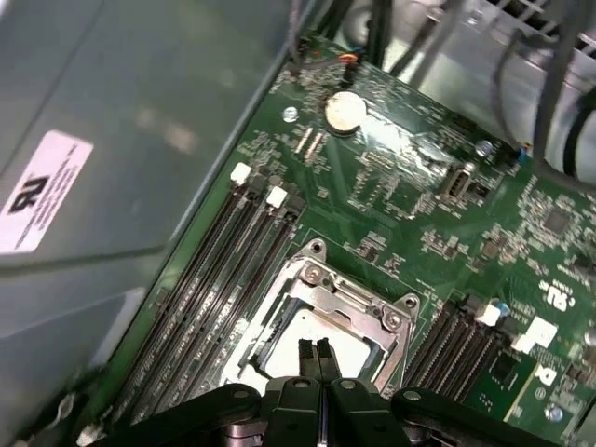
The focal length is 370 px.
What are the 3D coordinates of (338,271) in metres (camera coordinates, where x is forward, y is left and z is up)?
(0.191, -0.022, -0.021)

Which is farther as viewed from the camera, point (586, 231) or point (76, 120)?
point (586, 231)

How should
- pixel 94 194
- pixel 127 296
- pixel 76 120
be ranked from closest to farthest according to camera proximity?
pixel 76 120 < pixel 94 194 < pixel 127 296

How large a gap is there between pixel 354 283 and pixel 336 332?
0.086 ft

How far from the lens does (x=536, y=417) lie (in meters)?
0.191

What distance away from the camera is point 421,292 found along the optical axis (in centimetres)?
19.2

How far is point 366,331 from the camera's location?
7.27 inches

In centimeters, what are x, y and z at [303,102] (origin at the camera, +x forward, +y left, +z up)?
(19.2, -0.4, 6.7)

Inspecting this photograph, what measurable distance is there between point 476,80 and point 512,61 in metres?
0.022

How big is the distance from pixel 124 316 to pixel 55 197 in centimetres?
11.7

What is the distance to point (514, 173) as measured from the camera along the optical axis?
19.1 cm

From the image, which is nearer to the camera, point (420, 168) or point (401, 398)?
point (401, 398)

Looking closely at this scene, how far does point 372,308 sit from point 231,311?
72 mm

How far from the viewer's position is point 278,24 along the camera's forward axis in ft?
0.531

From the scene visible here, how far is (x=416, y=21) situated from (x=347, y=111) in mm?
74

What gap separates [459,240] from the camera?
192 mm

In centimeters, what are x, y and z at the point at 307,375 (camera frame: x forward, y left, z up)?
(12.4, -0.4, -4.9)

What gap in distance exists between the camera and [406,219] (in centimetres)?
19.2

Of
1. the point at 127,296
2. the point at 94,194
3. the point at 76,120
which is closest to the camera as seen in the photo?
the point at 76,120

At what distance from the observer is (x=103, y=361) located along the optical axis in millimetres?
193

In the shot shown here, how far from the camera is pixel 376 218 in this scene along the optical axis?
7.56 inches

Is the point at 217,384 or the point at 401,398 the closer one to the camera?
the point at 401,398

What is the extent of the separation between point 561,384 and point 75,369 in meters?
0.244
